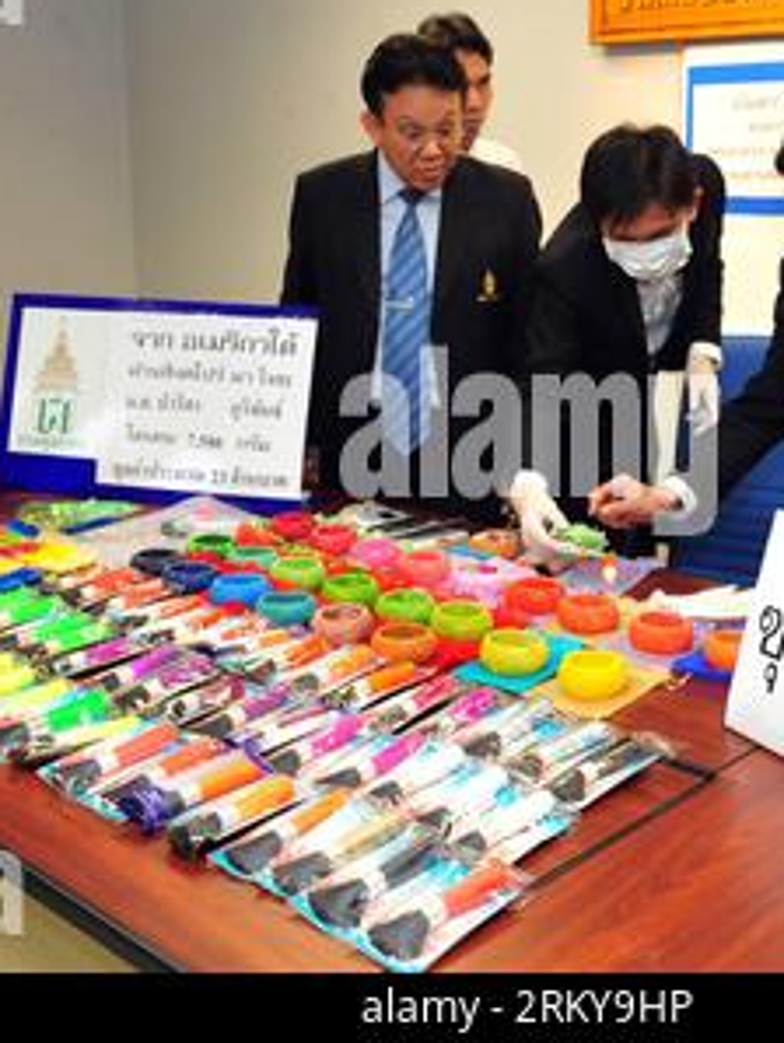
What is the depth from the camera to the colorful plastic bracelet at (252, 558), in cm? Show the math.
Edge pixels: (228, 555), (275, 559)
Actual span across the line of sight ≈ 7.1 cm
Span in pixels = √((275 − 228)² + (559 − 555)²) = 47 px
Focal length ≈ 1210 px
Depth = focal length × actual span / span in pixels = 1210 × 7.1 / 47 = 182.8 cm
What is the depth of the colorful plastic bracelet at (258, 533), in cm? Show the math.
Edge pixels: (233, 536), (281, 538)
Actual span across the line of sight ≈ 7.7 cm
Span in pixels = √((281 − 233)² + (538 − 536)²) = 48 px
Depth = focal length × actual span / span in pixels = 1210 × 7.7 / 48 = 194.1 cm
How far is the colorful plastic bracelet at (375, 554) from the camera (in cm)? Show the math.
Edge pixels: (348, 552), (403, 552)
Actual span across the line of sight ≈ 8.2 cm
Span in pixels = 403 − 348 = 55 px
Depth = focal length × actual span / span in pixels = 1210 × 8.2 / 55 = 180.4 cm
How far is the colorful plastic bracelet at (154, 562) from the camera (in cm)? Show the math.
Edge pixels: (130, 558), (174, 563)
Actual span across the line of sight ≈ 6.6 cm
Span in pixels = √((174 − 130)² + (563 − 558)²) = 44 px
Depth = focal length × actual span / span in pixels = 1210 × 6.6 / 44 = 181.5 cm
